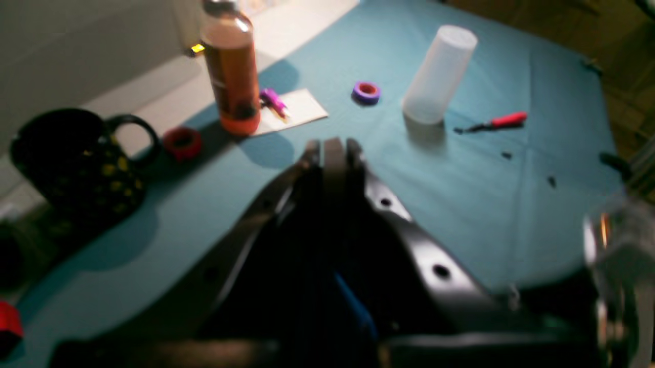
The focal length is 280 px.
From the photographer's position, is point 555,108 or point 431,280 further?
point 555,108

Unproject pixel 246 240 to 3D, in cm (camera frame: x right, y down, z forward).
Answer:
(-2.2, 1.4, 7.1)

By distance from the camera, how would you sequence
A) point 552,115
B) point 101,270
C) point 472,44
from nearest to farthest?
point 101,270 → point 472,44 → point 552,115

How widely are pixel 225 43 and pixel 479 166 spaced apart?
1.269 ft

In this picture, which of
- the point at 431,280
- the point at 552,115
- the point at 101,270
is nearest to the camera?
the point at 431,280

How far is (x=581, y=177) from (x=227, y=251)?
570mm

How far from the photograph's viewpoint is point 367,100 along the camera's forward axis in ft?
1.586

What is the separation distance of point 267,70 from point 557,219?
0.521m

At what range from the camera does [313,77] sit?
51.8 centimetres

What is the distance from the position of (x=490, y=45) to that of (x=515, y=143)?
392mm

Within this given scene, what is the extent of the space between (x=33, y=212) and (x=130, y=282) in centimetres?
14.7

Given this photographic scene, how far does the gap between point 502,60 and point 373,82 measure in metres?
0.374

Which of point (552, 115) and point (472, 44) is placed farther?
point (552, 115)

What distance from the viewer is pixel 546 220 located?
380 mm

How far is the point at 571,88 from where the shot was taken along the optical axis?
2.070 feet

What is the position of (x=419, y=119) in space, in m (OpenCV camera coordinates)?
(0.148, -0.115, 0.476)

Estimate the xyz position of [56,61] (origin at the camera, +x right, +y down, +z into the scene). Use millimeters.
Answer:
(-345, -157, 339)

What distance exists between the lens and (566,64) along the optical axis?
70.6 centimetres

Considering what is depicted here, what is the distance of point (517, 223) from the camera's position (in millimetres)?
369

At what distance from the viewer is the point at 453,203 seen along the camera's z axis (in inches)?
14.81

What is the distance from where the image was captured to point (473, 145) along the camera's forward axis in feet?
1.496

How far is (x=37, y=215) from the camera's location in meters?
0.292

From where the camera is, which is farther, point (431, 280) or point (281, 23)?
point (281, 23)
